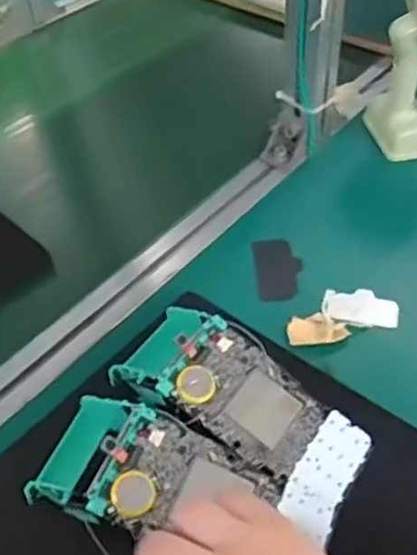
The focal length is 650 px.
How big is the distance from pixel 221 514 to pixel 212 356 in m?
0.132

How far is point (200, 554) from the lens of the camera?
306 mm

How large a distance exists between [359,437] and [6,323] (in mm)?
319

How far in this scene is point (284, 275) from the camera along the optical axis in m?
0.555

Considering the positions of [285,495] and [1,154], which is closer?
[285,495]

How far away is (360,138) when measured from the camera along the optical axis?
674 mm

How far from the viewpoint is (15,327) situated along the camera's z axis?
0.583 metres

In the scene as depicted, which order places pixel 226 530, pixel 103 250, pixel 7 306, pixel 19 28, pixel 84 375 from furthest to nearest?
pixel 19 28, pixel 103 250, pixel 7 306, pixel 84 375, pixel 226 530

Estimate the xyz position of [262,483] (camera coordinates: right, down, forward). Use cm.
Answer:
(3.4, 12.6, 40.0)

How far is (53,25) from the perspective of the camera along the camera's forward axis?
2.944 feet

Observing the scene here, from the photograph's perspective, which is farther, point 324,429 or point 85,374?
point 85,374

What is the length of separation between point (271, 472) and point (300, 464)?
2.0 centimetres

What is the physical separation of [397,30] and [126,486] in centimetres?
46.1

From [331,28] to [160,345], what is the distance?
0.329m

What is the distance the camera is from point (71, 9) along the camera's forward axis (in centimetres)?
90.3

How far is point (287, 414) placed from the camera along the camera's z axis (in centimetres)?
43.2

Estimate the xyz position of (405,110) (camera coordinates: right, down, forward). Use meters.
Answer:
(0.197, -0.166, 0.636)

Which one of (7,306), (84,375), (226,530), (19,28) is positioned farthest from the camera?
(19,28)

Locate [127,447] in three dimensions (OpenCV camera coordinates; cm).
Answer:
(-4.7, 10.0, 39.3)

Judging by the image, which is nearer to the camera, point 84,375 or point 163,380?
point 163,380

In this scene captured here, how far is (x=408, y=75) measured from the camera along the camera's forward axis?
0.614m

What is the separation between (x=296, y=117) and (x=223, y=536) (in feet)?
1.452

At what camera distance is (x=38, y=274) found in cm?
58.8
